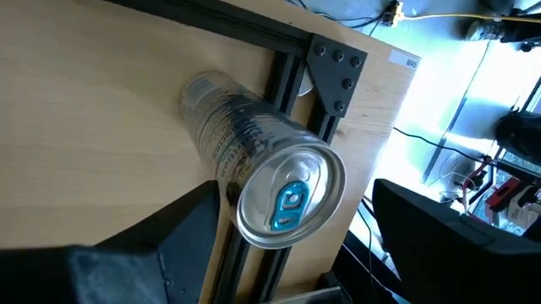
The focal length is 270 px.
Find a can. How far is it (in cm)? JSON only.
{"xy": [269, 160], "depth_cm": 10.6}
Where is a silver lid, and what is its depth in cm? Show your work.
Location: (305, 165)
Edges: (247, 239), (334, 152)
Apparent size = √((334 - 247)² + (239 - 152)²) = 123 px
Physical size ≈ 5.3 cm
Distance from the camera = focal length × physical size / apparent size = 270 × 5.3 / 123 = 11.6 cm
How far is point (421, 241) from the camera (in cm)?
7.7
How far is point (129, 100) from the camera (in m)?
0.196
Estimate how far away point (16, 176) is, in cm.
18.3
